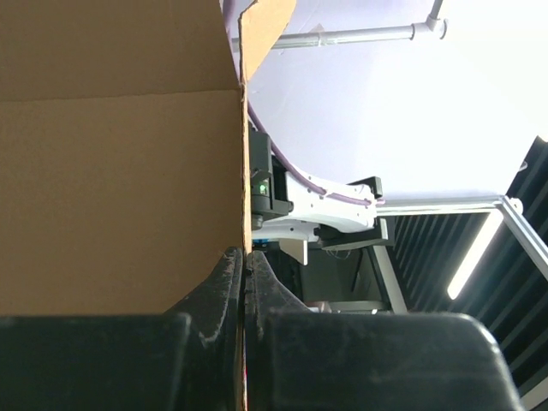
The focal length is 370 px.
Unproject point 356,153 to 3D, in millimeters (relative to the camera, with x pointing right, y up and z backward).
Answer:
(202, 128, -932)

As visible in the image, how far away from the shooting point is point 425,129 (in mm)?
890

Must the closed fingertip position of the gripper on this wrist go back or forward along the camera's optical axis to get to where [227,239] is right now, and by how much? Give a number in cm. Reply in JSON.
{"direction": "forward", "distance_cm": 5.1}

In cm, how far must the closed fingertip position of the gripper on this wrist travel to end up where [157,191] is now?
8.5

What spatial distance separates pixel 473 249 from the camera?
10.119 ft

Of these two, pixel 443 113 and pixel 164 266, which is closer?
pixel 164 266

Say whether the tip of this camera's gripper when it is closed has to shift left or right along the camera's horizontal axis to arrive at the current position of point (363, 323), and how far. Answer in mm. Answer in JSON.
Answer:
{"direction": "right", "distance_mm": 21}

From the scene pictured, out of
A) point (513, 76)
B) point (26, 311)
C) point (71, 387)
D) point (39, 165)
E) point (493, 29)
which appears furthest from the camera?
point (513, 76)

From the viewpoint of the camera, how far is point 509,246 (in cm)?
272.3

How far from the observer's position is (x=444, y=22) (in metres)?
0.611

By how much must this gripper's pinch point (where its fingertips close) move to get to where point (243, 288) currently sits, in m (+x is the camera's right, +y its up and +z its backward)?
(0.005, -0.004, 0.047)

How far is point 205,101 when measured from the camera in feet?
0.749

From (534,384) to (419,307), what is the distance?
1.354 metres

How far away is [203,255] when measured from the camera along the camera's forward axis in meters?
0.197

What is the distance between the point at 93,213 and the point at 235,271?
0.132 metres

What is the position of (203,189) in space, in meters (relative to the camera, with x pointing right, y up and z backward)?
(-0.041, 0.009, -0.209)

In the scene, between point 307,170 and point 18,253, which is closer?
point 18,253

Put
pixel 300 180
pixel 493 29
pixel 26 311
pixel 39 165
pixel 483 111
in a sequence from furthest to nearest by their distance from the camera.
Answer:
pixel 483 111, pixel 493 29, pixel 300 180, pixel 39 165, pixel 26 311

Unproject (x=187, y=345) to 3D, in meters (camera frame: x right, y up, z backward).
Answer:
(-0.009, -0.014, -0.038)

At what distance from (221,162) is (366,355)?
0.623ft

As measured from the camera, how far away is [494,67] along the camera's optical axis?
2.607ft

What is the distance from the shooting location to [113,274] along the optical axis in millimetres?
193

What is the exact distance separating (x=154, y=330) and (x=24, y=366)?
11 mm

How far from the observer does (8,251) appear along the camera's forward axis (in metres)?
0.195

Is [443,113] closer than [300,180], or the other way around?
[300,180]

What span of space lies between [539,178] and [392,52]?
7.150 feet

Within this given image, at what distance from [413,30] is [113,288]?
0.625 m
